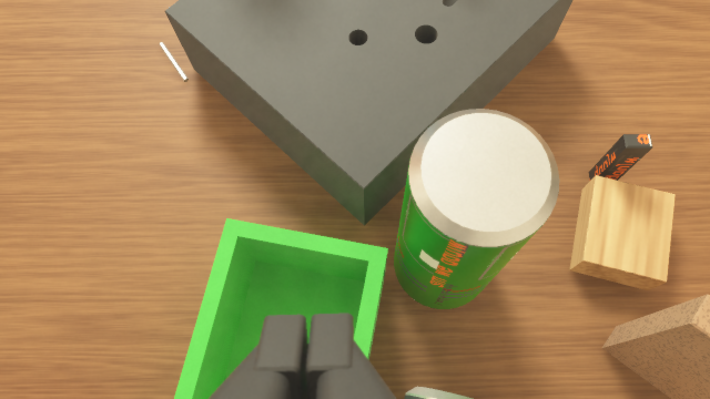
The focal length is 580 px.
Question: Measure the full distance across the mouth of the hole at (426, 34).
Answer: Approx. 12 mm.

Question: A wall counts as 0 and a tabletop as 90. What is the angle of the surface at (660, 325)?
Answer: Approx. 0 degrees.

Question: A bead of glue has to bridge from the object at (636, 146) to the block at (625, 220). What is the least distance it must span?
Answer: Approx. 4 mm.

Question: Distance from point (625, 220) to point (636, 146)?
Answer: Approx. 41 mm.

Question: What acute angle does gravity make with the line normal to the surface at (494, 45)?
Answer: Approx. 0 degrees.

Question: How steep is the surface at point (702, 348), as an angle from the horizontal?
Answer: Approx. 90 degrees.

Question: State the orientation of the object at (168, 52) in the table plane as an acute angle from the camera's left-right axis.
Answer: Approx. 55 degrees.

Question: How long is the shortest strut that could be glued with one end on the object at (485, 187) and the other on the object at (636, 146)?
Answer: Approx. 76 mm.

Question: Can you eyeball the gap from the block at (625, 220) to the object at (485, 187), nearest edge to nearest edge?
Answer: Approx. 45 mm.

